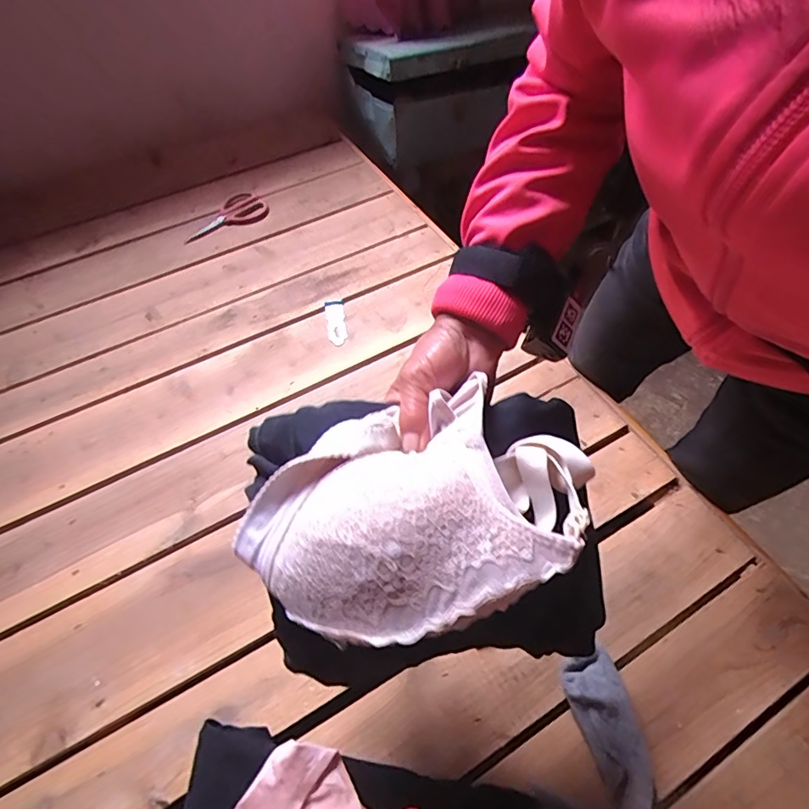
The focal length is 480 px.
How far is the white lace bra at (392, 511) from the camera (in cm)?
28.7
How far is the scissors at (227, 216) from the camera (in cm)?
91.9
